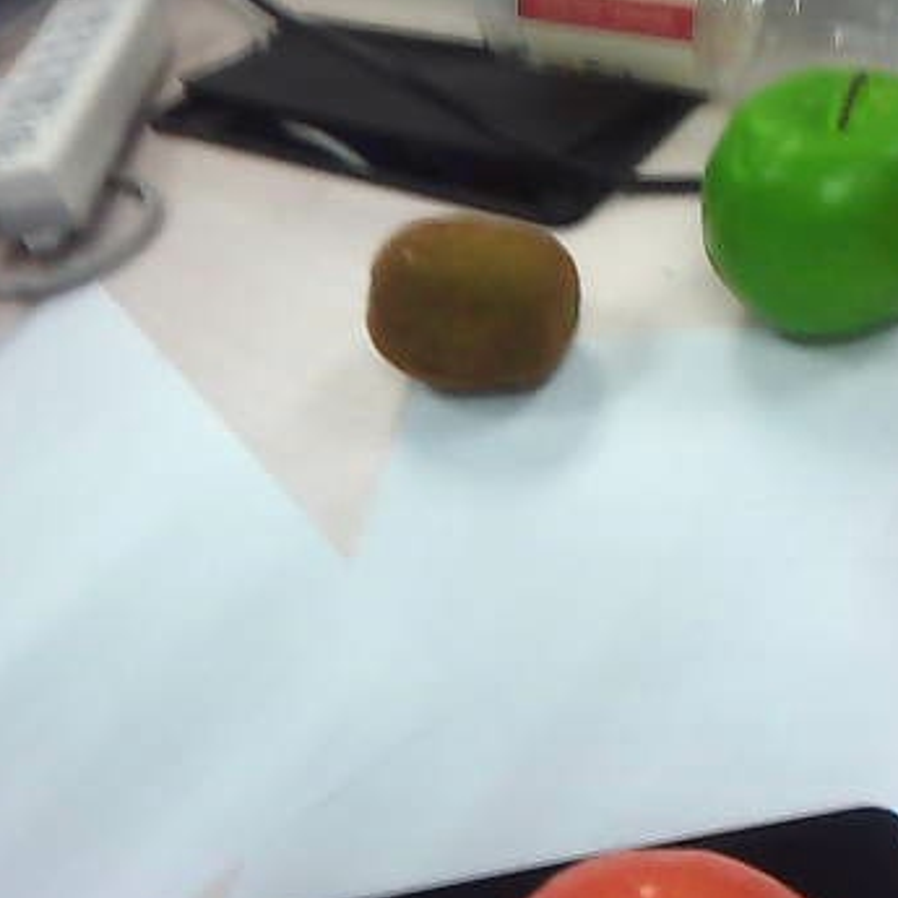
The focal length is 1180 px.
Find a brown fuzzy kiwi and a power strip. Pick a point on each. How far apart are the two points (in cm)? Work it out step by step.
Brown fuzzy kiwi: pixel (472, 311), depth ≈ 36.9 cm
Power strip: pixel (27, 173), depth ≈ 49.5 cm
Gap across the image ≈ 20.8 cm
Depth gap = 49.5 - 36.9 = 12.6 cm
Distance = √(gap across the image² + depth gap²) = √(20.8² + 12.6²) = 24.3 cm
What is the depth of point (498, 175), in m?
0.485
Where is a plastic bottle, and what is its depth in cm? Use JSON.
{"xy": [709, 11], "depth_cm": 45.4}
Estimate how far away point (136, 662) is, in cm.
35.7
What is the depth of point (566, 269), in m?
0.379
